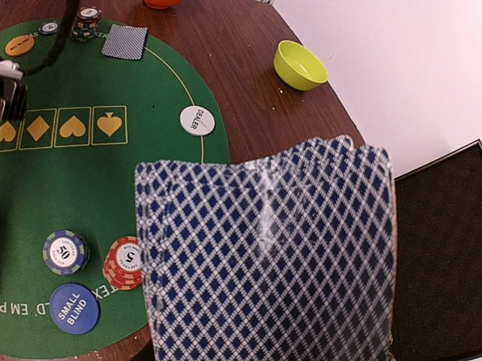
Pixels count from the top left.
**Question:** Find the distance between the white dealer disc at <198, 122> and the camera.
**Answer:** 32.4 centimeters

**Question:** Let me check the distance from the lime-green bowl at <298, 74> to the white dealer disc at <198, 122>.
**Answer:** 20.2 centimeters

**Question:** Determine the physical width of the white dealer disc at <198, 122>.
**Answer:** 4.7 centimeters

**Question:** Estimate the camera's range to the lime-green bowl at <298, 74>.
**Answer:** 40.6 centimeters

